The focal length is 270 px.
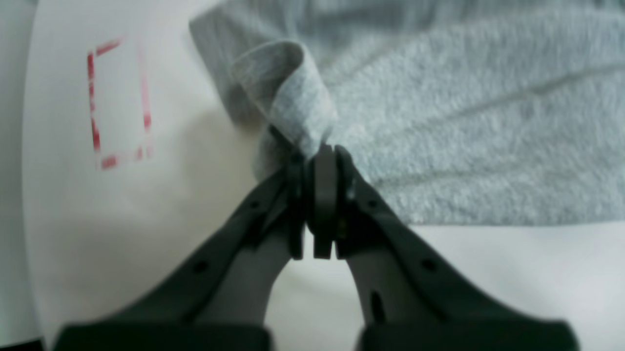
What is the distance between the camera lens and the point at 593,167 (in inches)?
6.17

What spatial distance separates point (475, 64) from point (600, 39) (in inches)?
2.83

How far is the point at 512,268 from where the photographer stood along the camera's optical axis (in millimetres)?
174

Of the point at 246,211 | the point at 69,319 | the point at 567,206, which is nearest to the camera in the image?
the point at 246,211

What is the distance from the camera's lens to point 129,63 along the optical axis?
1.014ft

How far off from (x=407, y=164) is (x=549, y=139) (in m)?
0.089

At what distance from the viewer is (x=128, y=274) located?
0.882ft

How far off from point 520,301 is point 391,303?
0.520ft

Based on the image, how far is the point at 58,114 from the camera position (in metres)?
0.340

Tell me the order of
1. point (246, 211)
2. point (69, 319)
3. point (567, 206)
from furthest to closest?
point (69, 319) > point (567, 206) > point (246, 211)

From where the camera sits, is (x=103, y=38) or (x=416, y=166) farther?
(x=103, y=38)

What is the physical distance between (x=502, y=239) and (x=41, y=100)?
55.3 cm

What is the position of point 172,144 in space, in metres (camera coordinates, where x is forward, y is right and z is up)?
(0.277, -0.152, 0.036)

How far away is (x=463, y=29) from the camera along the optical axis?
0.188m

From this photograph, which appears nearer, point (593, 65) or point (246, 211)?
point (246, 211)

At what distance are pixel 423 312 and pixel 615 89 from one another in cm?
20.9

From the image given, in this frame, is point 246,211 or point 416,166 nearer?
point 246,211

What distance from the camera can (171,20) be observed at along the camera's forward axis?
0.299 meters

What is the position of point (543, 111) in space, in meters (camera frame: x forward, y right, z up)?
(0.171, 0.147, 0.044)

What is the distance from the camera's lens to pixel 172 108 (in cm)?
28.2

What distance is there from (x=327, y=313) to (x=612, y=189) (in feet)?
0.669

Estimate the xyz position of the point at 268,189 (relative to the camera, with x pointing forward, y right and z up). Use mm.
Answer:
(94, -17, -4)

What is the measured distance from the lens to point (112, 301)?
0.270 m
